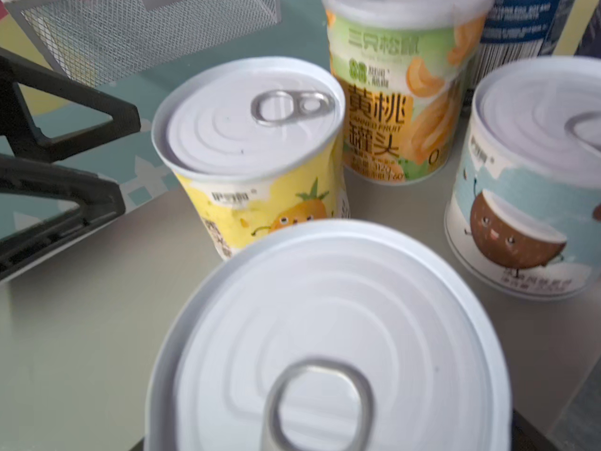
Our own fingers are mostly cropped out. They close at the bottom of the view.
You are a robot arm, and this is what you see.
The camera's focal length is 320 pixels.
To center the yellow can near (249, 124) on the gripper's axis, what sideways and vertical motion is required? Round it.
left by 3cm and up by 7cm

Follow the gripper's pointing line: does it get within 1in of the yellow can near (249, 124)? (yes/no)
no

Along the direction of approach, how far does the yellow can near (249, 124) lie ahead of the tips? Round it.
7cm

